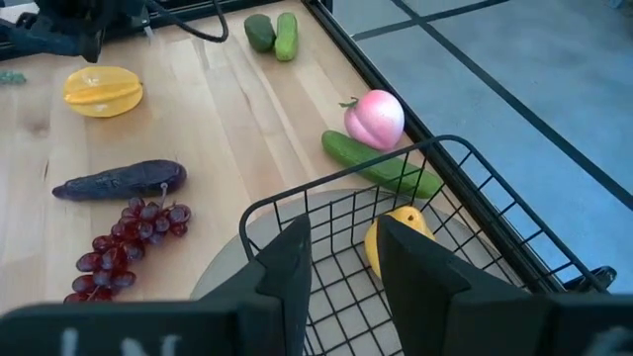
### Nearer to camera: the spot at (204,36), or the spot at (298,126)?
spot at (298,126)

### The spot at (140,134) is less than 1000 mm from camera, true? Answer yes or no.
Yes.

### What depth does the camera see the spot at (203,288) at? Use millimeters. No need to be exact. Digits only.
339

